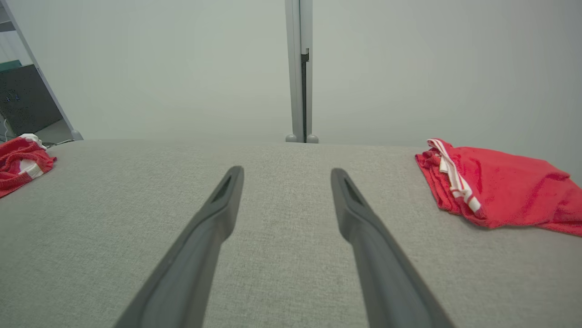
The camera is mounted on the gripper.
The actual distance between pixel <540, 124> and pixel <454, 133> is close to 8 inches.
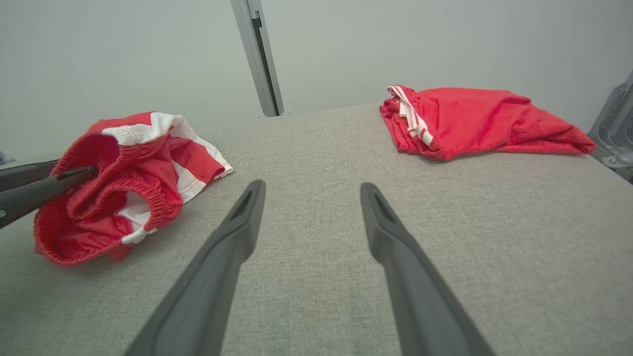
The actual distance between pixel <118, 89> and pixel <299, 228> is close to 30 inches.
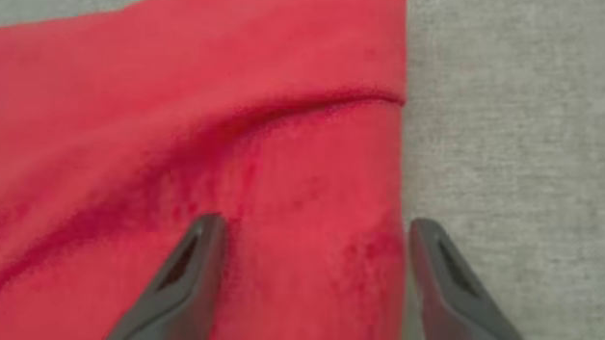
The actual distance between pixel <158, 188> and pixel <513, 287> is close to 3 inches.
